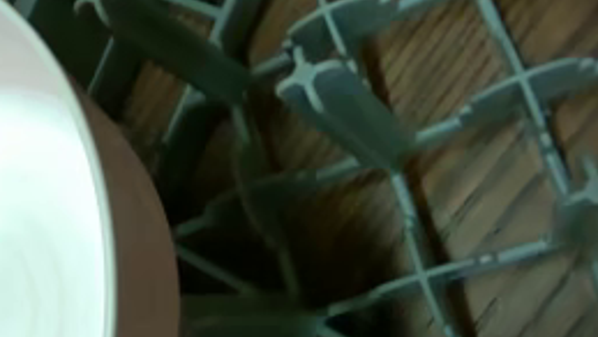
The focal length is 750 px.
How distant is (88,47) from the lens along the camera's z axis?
23.6 cm

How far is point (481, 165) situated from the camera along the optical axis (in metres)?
0.218

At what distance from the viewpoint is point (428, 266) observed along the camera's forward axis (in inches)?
8.45

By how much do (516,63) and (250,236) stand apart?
87 mm

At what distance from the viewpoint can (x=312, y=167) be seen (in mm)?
231

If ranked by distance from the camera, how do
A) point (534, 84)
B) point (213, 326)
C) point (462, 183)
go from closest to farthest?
1. point (213, 326)
2. point (534, 84)
3. point (462, 183)

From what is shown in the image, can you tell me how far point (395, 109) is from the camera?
0.727ft

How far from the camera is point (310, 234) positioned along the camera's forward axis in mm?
228

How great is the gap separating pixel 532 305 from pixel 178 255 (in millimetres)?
99

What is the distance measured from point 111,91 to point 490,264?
0.131 metres

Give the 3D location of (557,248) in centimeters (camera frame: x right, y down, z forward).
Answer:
(6.5, 2.1, 20.7)

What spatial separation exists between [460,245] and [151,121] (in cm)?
10.6

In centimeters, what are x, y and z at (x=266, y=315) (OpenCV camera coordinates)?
(-0.9, 3.7, 18.9)

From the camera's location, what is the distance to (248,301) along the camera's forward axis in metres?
0.191

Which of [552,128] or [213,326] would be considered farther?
[552,128]

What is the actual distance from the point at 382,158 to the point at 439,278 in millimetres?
41

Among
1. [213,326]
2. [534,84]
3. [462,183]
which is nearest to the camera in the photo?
[213,326]

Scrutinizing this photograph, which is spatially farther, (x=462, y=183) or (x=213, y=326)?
(x=462, y=183)

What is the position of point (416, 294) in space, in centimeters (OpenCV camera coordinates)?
(3.2, 3.5, 21.5)

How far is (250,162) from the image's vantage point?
0.721ft

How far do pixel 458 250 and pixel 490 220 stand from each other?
1.2 centimetres

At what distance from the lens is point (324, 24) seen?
21.0 centimetres
